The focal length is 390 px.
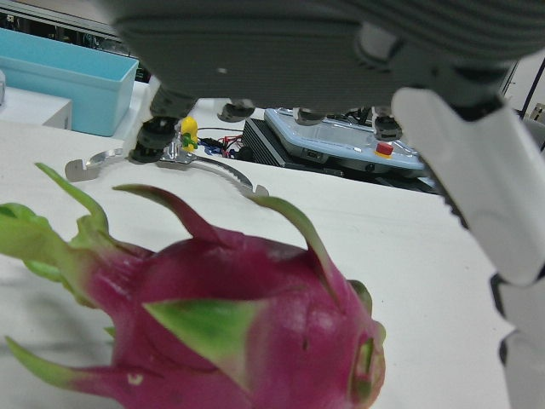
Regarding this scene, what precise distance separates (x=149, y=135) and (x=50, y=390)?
0.472 feet

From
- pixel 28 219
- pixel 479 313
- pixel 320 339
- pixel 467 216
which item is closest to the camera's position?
pixel 467 216

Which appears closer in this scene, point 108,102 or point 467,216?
point 467,216

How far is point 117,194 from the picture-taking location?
0.375 metres

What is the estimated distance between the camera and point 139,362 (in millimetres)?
146

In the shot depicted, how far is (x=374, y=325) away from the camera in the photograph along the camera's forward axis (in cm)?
18.6

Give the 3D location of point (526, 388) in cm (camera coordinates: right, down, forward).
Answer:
(5.1, 3.7, 7.9)

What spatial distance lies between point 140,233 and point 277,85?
0.268m

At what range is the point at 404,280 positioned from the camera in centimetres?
37.3

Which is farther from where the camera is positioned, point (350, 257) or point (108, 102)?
point (108, 102)

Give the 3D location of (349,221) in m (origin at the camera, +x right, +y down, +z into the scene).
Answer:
(0.088, 0.022, 0.456)

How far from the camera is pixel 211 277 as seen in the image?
15.7cm

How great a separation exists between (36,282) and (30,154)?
0.201m

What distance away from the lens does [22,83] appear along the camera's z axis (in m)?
0.626

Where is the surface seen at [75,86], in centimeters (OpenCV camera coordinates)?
(-32.3, -19.0, 64.1)

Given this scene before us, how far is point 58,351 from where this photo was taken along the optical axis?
214mm

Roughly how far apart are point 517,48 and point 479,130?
1.4 centimetres

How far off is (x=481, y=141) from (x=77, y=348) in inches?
8.98

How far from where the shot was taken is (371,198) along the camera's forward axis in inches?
21.10

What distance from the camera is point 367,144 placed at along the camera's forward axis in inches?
29.07

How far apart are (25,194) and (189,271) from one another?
0.253 metres

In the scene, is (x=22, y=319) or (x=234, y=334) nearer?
(x=234, y=334)

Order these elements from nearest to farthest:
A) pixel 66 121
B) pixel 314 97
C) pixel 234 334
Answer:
1. pixel 314 97
2. pixel 234 334
3. pixel 66 121
